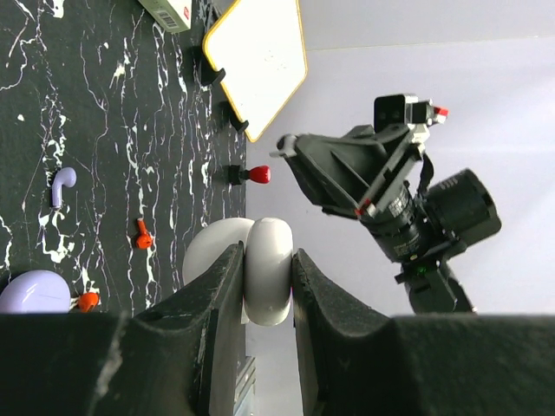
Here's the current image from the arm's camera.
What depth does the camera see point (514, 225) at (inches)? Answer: Around 27 inches.
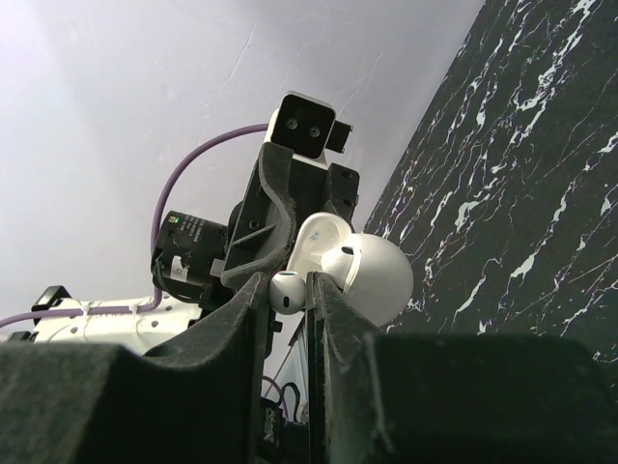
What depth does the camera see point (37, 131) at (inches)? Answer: Around 25 inches.
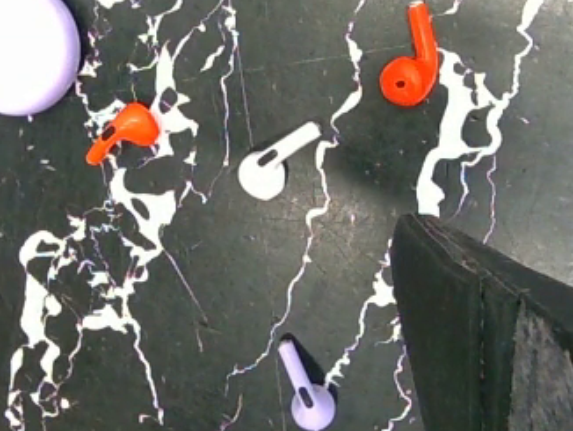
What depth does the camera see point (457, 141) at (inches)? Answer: Around 9 inches.
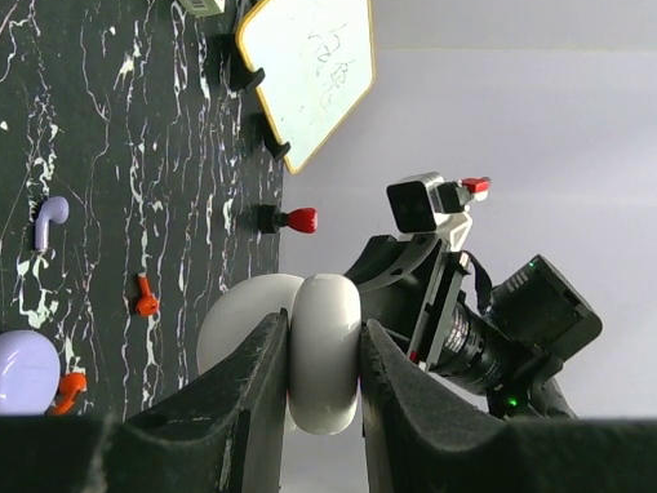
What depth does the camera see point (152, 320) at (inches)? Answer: Around 16 inches.
